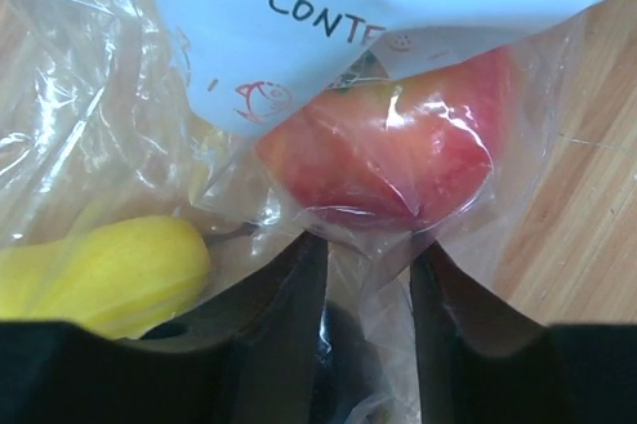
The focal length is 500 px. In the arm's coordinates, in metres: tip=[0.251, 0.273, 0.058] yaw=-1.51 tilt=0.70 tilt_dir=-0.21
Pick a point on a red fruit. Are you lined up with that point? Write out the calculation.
Red fruit: at (395, 155)
Going straight down, the gripper lands at: (367, 240)
Gap right in the image ≈ 0.004 m
Gap up in the image ≈ 0.029 m
Image right, in the arm's axes = (cos(yaw), sin(yaw)) = (cos(-1.51), sin(-1.51)) = (0.061, -0.998)
Image up, in the arm's axes = (-sin(yaw), cos(yaw)) = (0.998, 0.061)
Move = gap right × image right + gap up × image up = 0.004 × (0.061, -0.998) + 0.029 × (0.998, 0.061) = (0.029, -0.002) m
New position = tip + move = (0.251, 0.273) + (0.029, -0.002) = (0.280, 0.271) m
Length of the move = √(0.029² + (-0.002)²) = 0.029 m
Lined up (within 0.02 m)? 0.029 ≥ 0.02, so no
